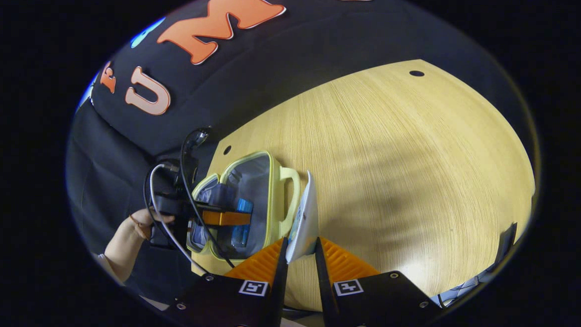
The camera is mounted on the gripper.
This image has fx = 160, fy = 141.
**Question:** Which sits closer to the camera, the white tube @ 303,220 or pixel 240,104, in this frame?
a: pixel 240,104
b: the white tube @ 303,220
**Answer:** b

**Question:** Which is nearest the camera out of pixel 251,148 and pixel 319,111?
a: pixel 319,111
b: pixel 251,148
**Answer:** a

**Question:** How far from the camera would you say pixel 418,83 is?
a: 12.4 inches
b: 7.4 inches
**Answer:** a

